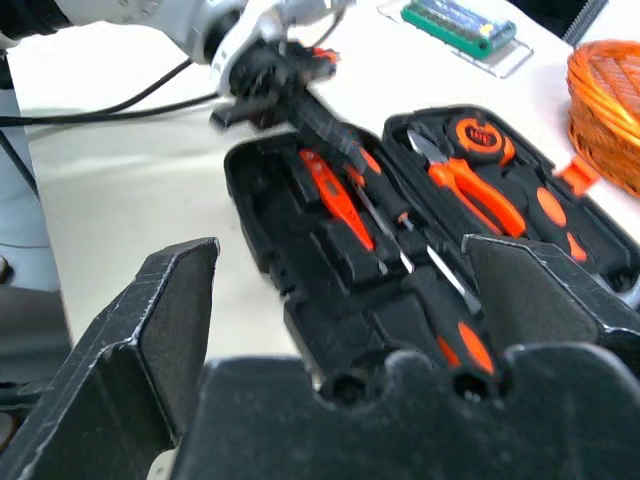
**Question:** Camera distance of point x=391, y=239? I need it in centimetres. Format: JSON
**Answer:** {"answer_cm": 28.3}

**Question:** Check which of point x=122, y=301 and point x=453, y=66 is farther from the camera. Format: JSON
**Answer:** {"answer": "point x=453, y=66"}

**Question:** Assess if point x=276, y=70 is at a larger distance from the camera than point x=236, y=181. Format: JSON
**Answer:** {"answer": false}

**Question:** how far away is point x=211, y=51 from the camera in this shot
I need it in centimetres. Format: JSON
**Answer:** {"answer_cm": 25.9}

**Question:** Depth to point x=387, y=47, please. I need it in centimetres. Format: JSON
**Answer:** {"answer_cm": 52.3}

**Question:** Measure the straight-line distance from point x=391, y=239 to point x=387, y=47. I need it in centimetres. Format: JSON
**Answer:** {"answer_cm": 35.4}

